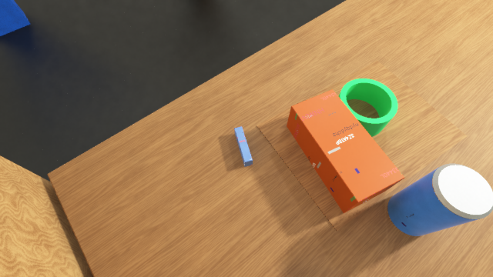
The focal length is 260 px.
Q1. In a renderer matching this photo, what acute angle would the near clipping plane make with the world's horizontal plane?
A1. About 29°.

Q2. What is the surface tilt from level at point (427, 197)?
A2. About 90°.

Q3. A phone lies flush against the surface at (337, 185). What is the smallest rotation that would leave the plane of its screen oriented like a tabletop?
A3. About 90°.

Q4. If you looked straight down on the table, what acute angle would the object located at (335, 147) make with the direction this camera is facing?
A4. About 25°.

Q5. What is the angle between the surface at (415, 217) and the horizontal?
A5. About 90°.

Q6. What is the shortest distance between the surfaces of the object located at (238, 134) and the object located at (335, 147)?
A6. About 3.2 inches.

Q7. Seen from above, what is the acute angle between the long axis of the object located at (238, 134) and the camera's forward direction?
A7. About 15°.

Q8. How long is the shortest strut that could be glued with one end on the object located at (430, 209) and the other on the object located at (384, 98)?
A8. About 4.1 inches.

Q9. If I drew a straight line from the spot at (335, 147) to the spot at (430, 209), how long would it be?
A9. About 5.4 inches.

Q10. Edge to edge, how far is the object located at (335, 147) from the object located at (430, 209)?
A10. About 0.5 inches.

